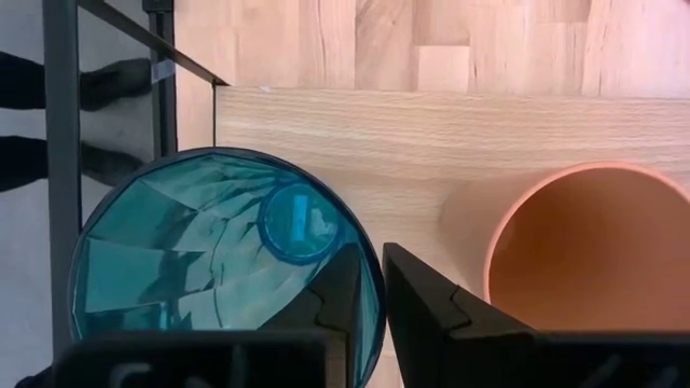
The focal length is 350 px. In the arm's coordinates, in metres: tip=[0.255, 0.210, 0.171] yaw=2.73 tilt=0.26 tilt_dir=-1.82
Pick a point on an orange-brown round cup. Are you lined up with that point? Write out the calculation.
Orange-brown round cup: pixel (588, 248)
Spot straight below the gripper: (366, 203)
Error right in the image ≈ 0.116 m
Error up in the image ≈ -0.016 m
Image right, in the arm's axes = (cos(yaw), sin(yaw)) = (cos(2.73), sin(2.73)) = (-0.916, 0.400)
Image up, in the arm's axes = (-sin(yaw), cos(yaw)) = (-0.400, -0.916)
Move = error right × image right + error up × image up = 0.116 × (-0.916, 0.400) + (-0.016) × (-0.400, -0.916) = (-0.100, 0.061) m
New position = tip + move = (0.255, 0.210) + (-0.100, 0.061) = (0.155, 0.271) m
Length of the move = √((-0.100)² + 0.061²) = 0.117 m
Lined up (within 0.02 m)? 0.117 ≥ 0.02, so no
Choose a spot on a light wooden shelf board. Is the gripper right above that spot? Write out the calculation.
Light wooden shelf board: pixel (356, 135)
Spot straight below the gripper: (366, 203)
Error right in the image ≈ -0.008 m
Error up in the image ≈ 0.048 m
Image right, in the arm's axes = (cos(yaw), sin(yaw)) = (cos(2.73), sin(2.73)) = (-0.916, 0.400)
Image up, in the arm's axes = (-sin(yaw), cos(yaw)) = (-0.400, -0.916)
Move = error right × image right + error up × image up = -0.008 × (-0.916, 0.400) + 0.048 × (-0.400, -0.916) = (-0.012, -0.047) m
New position = tip + move = (0.255, 0.210) + (-0.012, -0.047) = (0.243, 0.163) m
Length of the move = √((-0.012)² + (-0.047)²) = 0.049 m
Lined up (within 0.02 m)? 0.049 ≥ 0.02, so no
